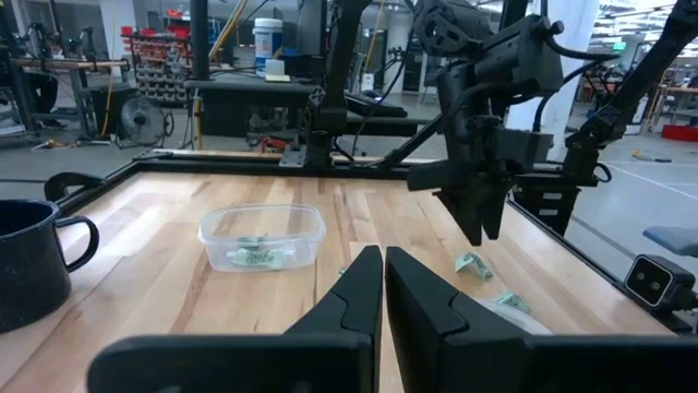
Between point <142, 155> and point <500, 313>, the one that lies farther from the camera is point <142, 155>.
When point <56, 243> and point <0, 139> are compared by distance to the camera, the closer is point <56, 243>.
Point <97, 270> is at a depth of 364 millimetres.
Looking through the camera, point <484, 205> is about 370 millimetres away.
The camera sees point <91, 258> at a depth of 362 millimetres.
The segment joining point <142, 155> and point <0, 139> has a length of 3321 millimetres.
